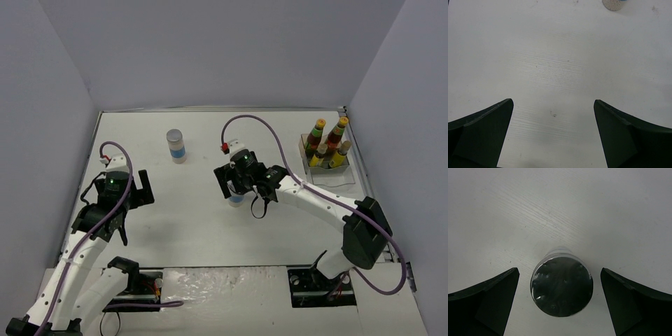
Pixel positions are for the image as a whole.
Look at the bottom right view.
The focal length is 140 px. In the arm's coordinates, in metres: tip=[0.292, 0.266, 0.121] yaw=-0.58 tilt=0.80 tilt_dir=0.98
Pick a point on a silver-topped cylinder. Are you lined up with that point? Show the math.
Silver-topped cylinder: pixel (562, 286)
Spot straight below the gripper: (558, 270)
Offset right in the picture ≈ 0.003 m
Offset up in the picture ≈ -0.008 m
Picture right, in the arm's axes = (cos(yaw), sin(yaw)) = (cos(-0.58), sin(-0.58)) = (0.836, -0.548)
Picture up, in the arm's axes = (-sin(yaw), cos(yaw)) = (0.548, 0.836)
Move = offset right × picture right + offset up × picture up = 0.003 × (0.836, -0.548) + (-0.008) × (0.548, 0.836) = (-0.002, -0.008) m
Target = tip + move = (0.292, 0.266) + (-0.002, -0.008) = (0.290, 0.258) m
Length of the move = √((-0.002)² + (-0.008)²) = 0.008 m
Lined up (within 0.02 m)? 0.008 < 0.02, so yes
